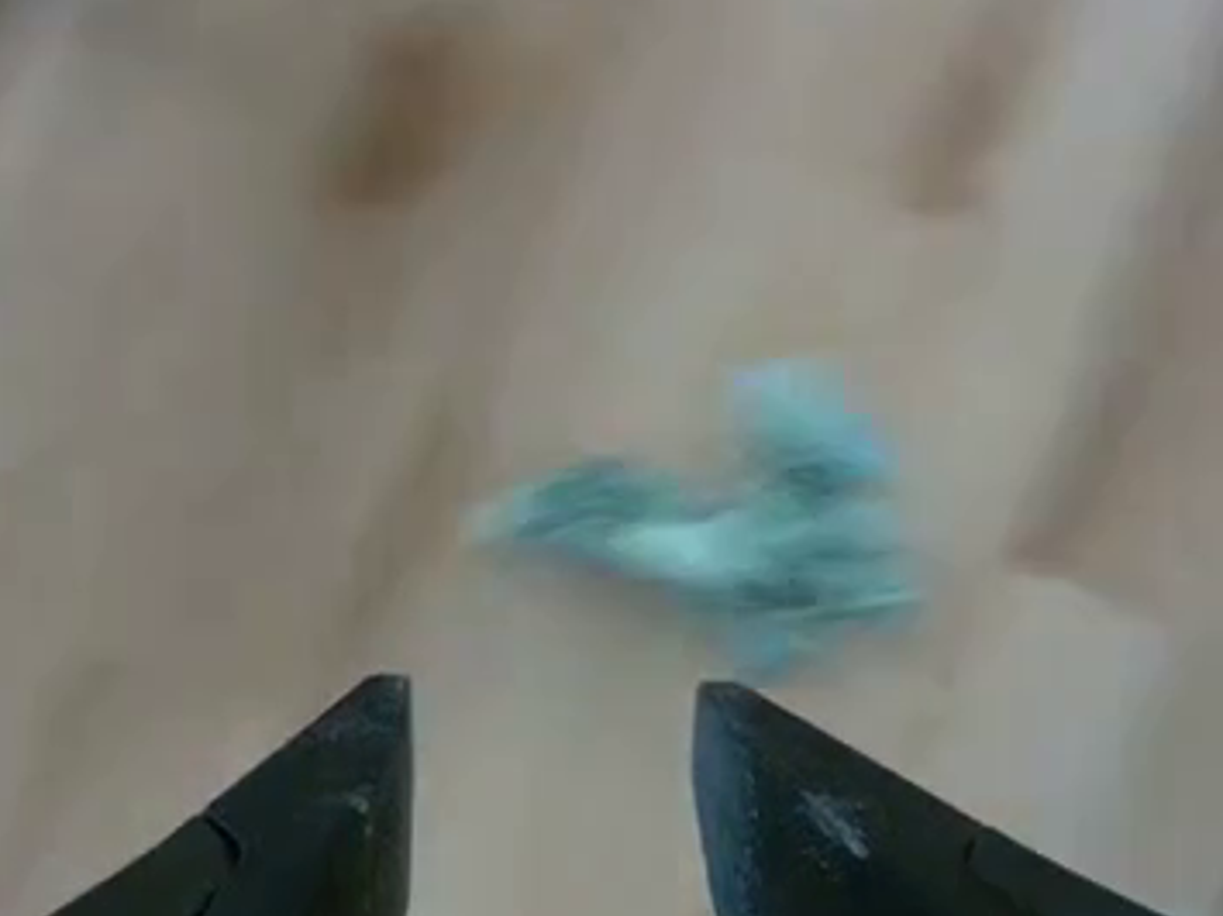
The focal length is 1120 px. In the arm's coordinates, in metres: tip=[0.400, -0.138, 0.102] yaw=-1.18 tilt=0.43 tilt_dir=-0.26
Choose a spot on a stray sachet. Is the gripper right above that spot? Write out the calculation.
Stray sachet: pixel (776, 552)
Going straight down, the gripper lands at: (379, 646)
Gap right in the picture ≈ 0.077 m
Gap up in the picture ≈ 0.017 m
Picture right, in the arm's axes = (cos(yaw), sin(yaw)) = (cos(-1.18), sin(-1.18)) = (0.381, -0.925)
Picture up, in the arm's axes = (-sin(yaw), cos(yaw)) = (0.925, 0.381)
Move = gap right * picture right + gap up * picture up = 0.077 * (0.381, -0.925) + 0.017 * (0.925, 0.381) = (0.045, -0.065) m
Goal = tip + move = (0.400, -0.138) + (0.045, -0.065) = (0.445, -0.203) m
Length of the move = sqrt(0.045^2 + (-0.065)^2) = 0.079 m
Lined up (within 0.02 m)? 0.079 >= 0.02, so no
